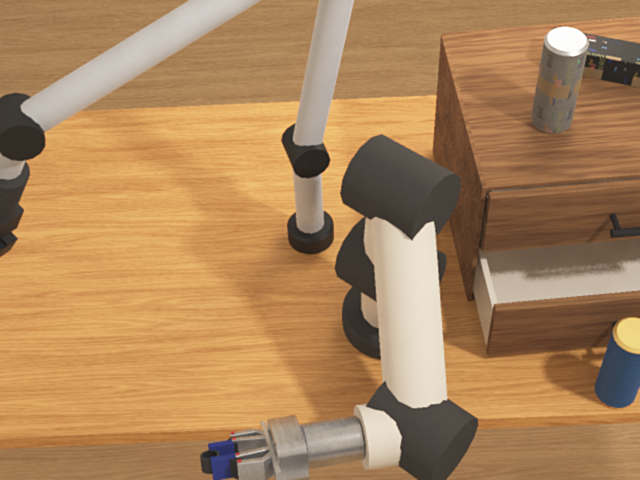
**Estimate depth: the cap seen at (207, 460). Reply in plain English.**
I'd say 111.9cm.

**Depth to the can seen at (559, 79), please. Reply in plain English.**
119.4cm.

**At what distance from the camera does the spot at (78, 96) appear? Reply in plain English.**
Approximately 108.6cm.

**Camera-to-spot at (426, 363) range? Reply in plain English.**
About 114.0cm from the camera.

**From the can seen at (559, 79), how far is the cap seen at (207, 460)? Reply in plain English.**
Estimated: 61.9cm.

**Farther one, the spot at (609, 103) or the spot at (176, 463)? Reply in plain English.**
I'd go with the spot at (176, 463).

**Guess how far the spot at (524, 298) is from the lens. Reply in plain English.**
Close to 137.4cm.

